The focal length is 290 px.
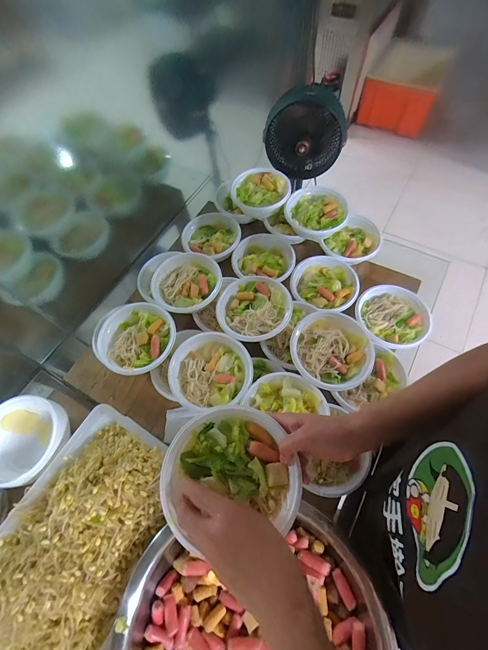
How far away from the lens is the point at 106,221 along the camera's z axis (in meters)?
0.87

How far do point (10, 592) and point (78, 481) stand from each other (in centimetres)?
16.5

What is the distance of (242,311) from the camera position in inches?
25.80

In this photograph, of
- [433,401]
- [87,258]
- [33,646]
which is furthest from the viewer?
[87,258]

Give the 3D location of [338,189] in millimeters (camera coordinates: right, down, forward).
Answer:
(579, -832, 1792)

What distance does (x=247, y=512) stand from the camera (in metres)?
0.30

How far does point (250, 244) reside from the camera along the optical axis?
0.80 m

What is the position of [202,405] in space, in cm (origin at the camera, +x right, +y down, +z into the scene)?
(-7.8, 15.4, 55.9)

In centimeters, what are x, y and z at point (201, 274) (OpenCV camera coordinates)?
(-10.0, -12.1, 69.6)

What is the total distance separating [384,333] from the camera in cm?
66.9

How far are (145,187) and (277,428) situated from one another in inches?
31.87

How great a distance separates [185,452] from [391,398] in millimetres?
262

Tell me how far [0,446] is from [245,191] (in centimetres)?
80.5

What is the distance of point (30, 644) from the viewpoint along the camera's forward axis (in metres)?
0.43

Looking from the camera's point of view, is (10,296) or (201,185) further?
(201,185)

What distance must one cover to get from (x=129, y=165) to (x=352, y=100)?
40.63 inches

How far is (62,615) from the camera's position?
440 mm

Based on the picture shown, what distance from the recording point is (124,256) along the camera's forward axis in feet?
3.00

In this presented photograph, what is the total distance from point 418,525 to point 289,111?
2.923ft

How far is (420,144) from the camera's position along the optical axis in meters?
1.35

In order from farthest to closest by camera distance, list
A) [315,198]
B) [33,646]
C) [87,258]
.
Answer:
[87,258] > [315,198] > [33,646]

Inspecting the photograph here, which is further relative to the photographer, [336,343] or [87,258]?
[87,258]

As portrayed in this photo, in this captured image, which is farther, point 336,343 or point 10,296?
point 10,296
